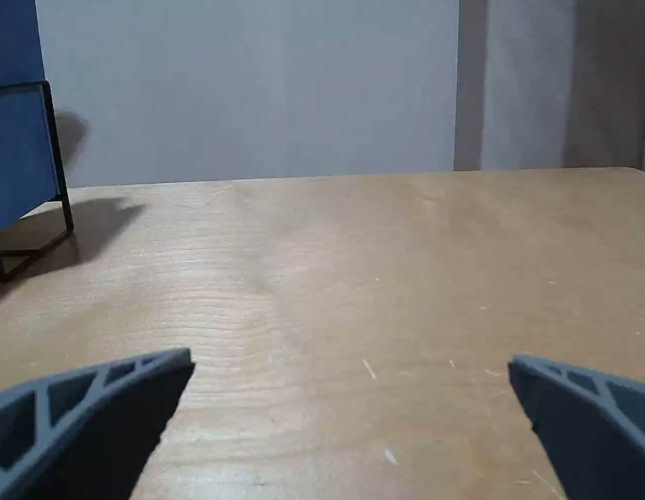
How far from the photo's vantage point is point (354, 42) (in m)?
1.32

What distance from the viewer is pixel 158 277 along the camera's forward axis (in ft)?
1.17

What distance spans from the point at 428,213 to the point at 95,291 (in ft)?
0.99

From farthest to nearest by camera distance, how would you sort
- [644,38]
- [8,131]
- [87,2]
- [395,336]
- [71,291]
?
[644,38]
[87,2]
[8,131]
[71,291]
[395,336]

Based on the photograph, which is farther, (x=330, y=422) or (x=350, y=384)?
(x=350, y=384)

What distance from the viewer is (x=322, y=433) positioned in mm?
206

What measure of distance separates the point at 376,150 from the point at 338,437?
4.236ft

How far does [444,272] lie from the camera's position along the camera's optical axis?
0.34 m

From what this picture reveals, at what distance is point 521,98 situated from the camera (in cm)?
157.1

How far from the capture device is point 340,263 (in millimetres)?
366

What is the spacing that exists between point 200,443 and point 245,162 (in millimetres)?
1462

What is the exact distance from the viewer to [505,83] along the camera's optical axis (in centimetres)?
155.0

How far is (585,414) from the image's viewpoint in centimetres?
8.5

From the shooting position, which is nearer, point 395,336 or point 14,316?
point 395,336

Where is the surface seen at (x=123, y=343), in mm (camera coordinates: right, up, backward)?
(-113, -54, -276)

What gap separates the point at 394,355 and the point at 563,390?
0.541 ft

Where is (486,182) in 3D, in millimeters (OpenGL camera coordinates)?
(196, 80, -568)

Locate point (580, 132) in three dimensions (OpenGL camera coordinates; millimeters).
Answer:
(911, 410, -1619)

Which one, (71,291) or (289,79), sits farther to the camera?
(289,79)

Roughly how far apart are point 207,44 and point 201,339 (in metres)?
1.40

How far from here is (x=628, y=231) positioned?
1.321ft

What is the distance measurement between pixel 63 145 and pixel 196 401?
63.18 inches

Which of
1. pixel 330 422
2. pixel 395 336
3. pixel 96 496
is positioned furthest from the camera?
pixel 395 336
